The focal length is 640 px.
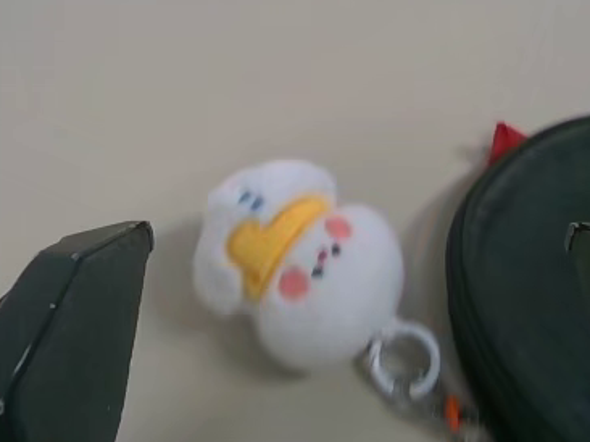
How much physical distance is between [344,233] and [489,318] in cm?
5.0

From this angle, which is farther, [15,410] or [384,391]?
[384,391]

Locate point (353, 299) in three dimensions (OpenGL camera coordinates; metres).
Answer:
(0.017, -0.022, -0.186)

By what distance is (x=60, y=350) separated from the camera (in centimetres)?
6.9

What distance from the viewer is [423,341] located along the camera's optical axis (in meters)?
0.196

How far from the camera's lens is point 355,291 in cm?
18.6

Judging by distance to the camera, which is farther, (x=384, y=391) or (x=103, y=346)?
(x=384, y=391)

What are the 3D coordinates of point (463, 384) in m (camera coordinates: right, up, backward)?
(0.050, -0.049, -0.191)

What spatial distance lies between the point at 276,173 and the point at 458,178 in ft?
0.281

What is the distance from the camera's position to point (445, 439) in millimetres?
187

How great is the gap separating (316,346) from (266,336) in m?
0.015

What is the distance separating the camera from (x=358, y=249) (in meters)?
0.188

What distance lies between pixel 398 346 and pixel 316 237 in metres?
0.044

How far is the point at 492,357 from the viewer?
182 millimetres

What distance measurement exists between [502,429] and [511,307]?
0.037m

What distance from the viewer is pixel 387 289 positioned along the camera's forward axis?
0.633 feet

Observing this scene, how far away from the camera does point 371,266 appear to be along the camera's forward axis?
0.189 metres

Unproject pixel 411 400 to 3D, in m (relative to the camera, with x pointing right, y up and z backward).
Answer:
(0.035, -0.053, -0.190)

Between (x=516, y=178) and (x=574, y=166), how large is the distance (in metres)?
0.023

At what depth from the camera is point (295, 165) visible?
20.9 cm
